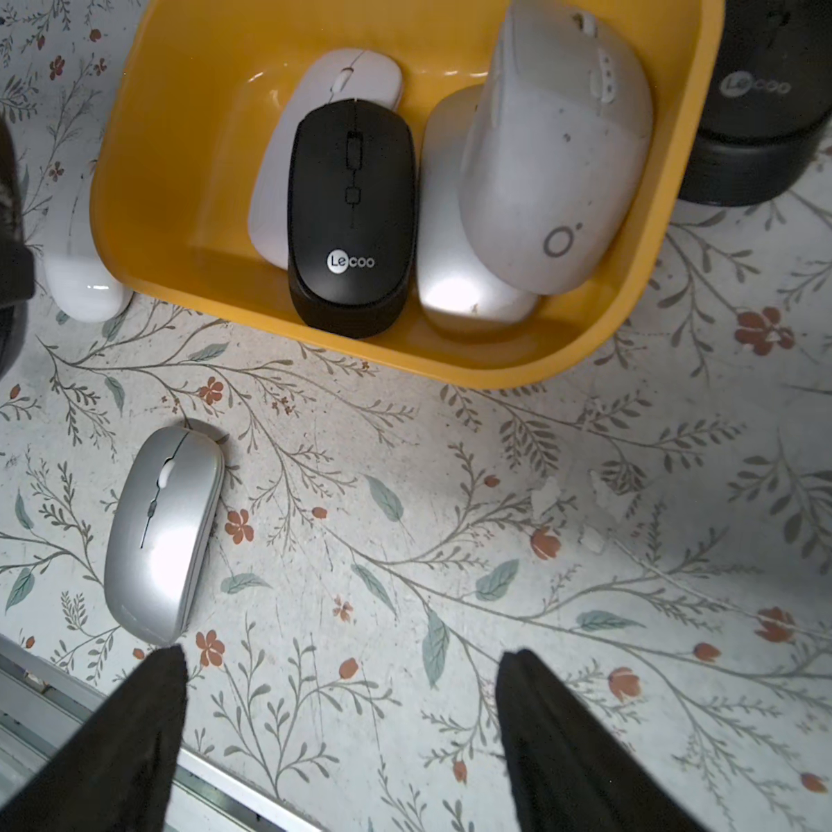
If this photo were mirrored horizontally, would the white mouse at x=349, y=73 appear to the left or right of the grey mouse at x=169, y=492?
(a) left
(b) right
a
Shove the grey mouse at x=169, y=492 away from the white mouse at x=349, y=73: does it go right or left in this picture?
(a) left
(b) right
a
